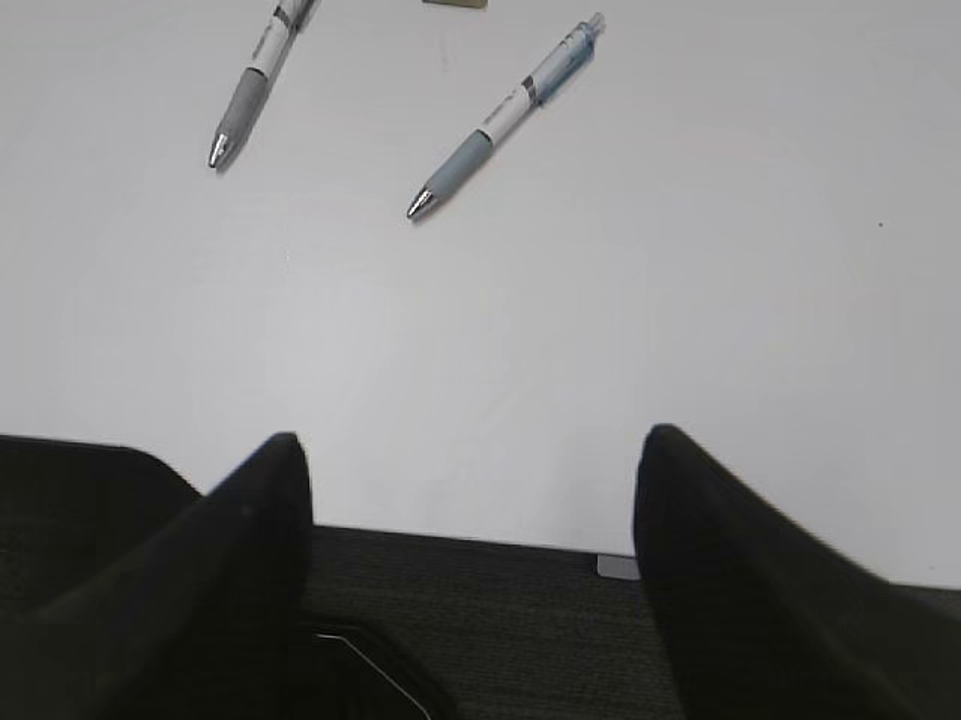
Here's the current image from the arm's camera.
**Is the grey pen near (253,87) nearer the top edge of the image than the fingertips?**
Yes.

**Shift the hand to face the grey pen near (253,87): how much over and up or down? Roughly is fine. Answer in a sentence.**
10 cm to the left and 3 cm up should do it.

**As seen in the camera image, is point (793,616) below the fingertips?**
Yes.

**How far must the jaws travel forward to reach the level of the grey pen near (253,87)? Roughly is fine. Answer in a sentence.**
That'd be 28 cm.

